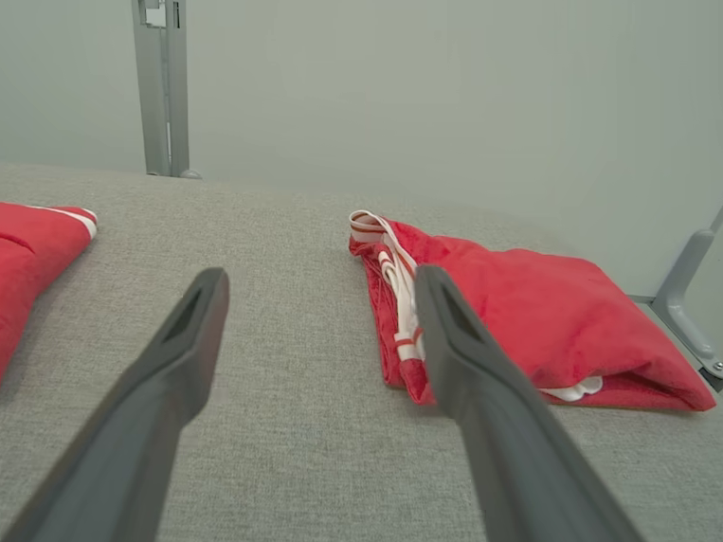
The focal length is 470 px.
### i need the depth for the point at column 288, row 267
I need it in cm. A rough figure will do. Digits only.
34

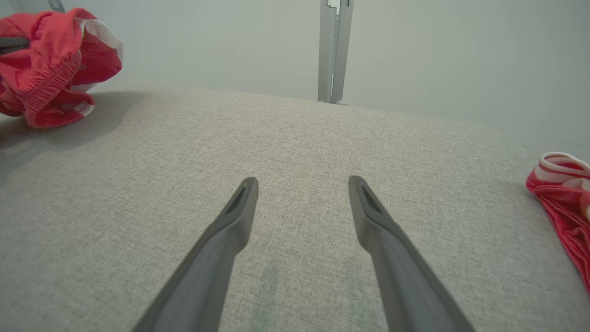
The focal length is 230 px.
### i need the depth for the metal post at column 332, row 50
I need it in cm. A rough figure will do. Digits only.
54

